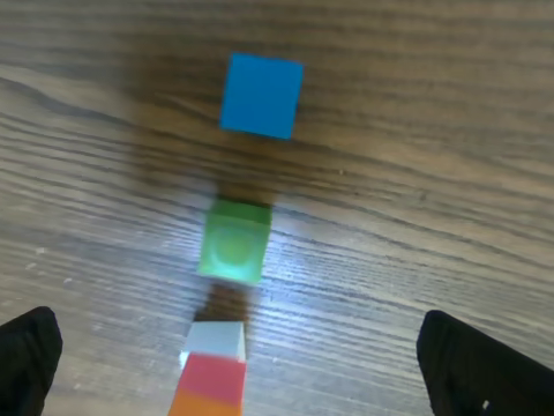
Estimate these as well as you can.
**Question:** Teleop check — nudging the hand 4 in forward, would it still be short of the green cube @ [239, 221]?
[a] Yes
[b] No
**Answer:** b

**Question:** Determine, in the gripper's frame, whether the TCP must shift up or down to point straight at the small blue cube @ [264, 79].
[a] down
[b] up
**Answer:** b

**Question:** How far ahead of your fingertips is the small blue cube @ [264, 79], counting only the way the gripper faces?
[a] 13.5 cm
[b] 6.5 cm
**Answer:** b

